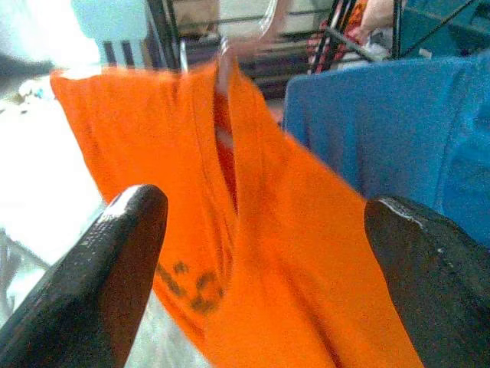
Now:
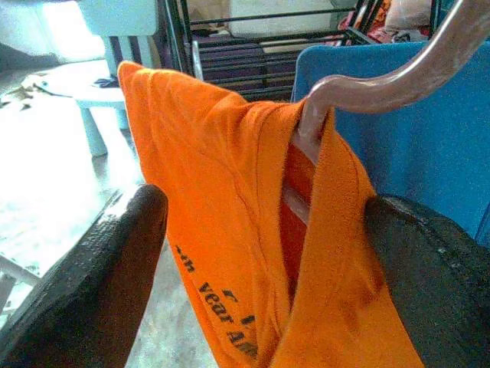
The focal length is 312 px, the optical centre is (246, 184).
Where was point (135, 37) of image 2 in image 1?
[128, 42]
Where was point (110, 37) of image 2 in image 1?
[104, 43]
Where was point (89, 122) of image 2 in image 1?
hidden
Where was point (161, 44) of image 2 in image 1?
[152, 48]
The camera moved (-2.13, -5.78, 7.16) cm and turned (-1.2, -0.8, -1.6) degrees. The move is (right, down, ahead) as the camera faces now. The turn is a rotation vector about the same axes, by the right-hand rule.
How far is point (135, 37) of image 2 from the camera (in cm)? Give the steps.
Same point in image 1: (128, 42)
Lens distortion: small
With the camera's turn undone = (128, 42) rotated by (1.2, 0.8, 1.6) degrees = (136, 32)
Parallax in y = 32 - 37 = -5 px, too small to triangulate
Estimated depth ≈ 117.1 cm
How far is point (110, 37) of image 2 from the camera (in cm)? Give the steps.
Same point in image 1: (104, 43)
Lens distortion: small
With the camera's turn undone = (104, 43) rotated by (1.2, 0.8, 1.6) degrees = (112, 32)
Parallax in y = 32 - 37 = -5 px, too small to triangulate
Estimated depth ≈ 118.4 cm
